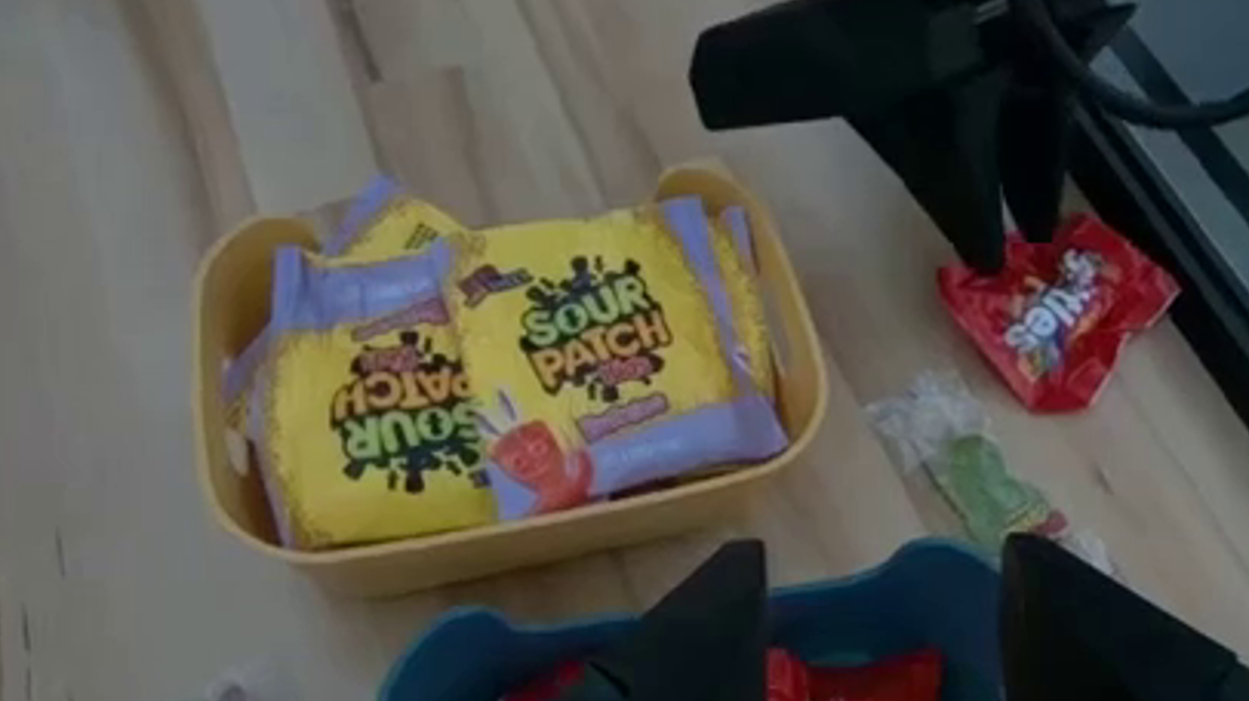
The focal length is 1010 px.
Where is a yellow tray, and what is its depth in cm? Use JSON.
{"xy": [426, 561], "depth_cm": 24.5}
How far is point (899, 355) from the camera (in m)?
0.346
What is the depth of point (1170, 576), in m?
0.322
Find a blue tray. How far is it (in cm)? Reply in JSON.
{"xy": [918, 604], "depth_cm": 26.3}
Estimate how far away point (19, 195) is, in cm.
32.2
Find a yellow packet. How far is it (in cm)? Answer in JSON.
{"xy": [364, 416], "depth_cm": 24.6}
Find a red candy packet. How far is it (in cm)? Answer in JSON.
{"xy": [1081, 293], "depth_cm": 35.1}
